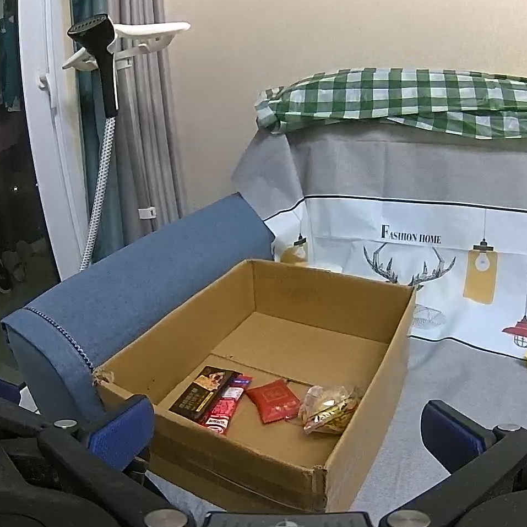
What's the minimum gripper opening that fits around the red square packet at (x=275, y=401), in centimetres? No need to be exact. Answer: Close to 5 centimetres.
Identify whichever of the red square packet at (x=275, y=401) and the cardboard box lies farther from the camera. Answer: My answer is the cardboard box.
